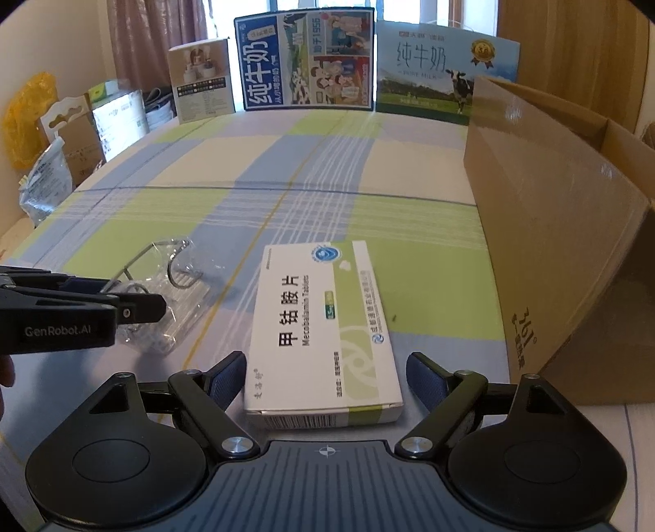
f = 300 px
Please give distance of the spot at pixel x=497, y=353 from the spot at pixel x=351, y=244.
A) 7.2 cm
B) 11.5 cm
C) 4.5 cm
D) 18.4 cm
B)
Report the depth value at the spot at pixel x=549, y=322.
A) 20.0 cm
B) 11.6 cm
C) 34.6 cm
B)
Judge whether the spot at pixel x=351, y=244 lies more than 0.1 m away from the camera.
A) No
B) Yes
B)
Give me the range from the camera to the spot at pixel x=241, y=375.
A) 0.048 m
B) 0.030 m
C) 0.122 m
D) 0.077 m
C)
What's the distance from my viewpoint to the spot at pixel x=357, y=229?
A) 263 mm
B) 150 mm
A)
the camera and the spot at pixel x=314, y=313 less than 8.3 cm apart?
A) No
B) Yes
A)
